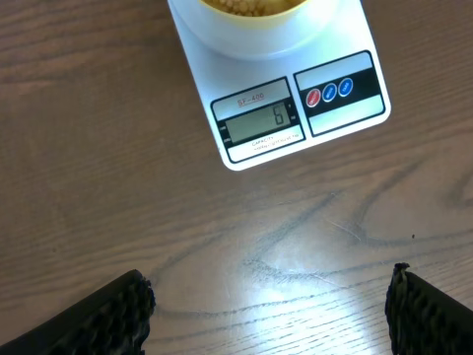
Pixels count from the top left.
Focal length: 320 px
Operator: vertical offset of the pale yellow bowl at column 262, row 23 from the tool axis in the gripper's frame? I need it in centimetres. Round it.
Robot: up 7 cm
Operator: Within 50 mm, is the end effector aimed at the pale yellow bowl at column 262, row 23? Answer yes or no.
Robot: no
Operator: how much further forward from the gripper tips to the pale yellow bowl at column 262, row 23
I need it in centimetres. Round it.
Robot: approximately 17 cm
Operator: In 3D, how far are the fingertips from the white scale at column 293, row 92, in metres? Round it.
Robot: approximately 0.20 m
